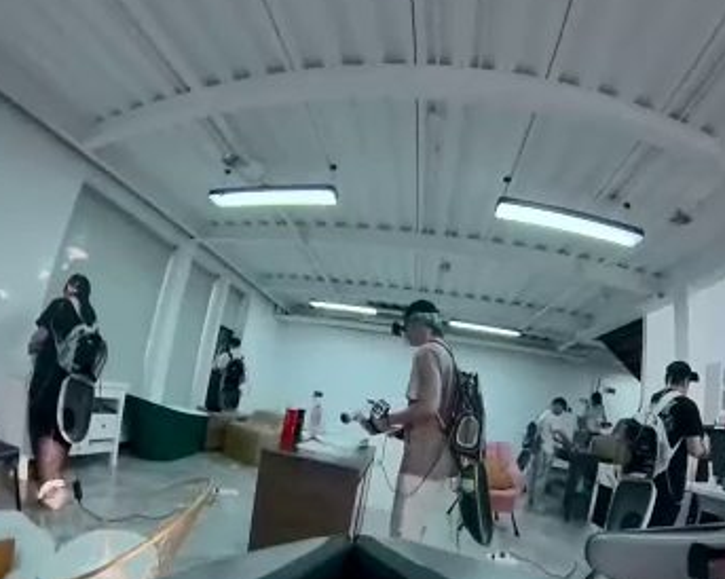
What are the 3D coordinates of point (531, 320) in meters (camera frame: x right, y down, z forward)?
(2.546, 0.369, 4.550)

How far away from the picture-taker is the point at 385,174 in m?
2.759

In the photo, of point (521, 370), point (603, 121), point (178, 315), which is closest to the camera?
point (603, 121)

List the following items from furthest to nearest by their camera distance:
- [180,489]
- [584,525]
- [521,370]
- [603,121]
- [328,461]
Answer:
[521,370] > [584,525] > [180,489] > [603,121] > [328,461]

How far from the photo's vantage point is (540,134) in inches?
79.13

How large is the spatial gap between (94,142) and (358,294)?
3.744 m

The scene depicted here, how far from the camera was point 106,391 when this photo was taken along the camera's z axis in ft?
7.368

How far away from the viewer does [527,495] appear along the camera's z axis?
10.695ft

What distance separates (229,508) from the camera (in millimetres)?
1959

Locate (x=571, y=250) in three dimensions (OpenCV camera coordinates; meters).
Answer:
(2.171, -0.500, 3.121)

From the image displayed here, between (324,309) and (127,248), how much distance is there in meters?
2.828

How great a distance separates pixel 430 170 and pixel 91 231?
3.199 metres

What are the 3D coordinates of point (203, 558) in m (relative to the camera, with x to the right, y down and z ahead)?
(-0.873, 1.407, 1.195)

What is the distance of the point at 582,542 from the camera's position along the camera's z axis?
2.030 m

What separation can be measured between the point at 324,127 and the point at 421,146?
0.717m

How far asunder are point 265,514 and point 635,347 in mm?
4971

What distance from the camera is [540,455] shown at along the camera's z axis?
330.9 centimetres

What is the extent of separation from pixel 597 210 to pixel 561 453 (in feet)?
9.193

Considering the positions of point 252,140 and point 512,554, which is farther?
point 252,140

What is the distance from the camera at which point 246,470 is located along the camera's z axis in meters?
3.057

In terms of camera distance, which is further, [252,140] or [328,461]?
[252,140]

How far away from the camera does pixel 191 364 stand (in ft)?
13.299
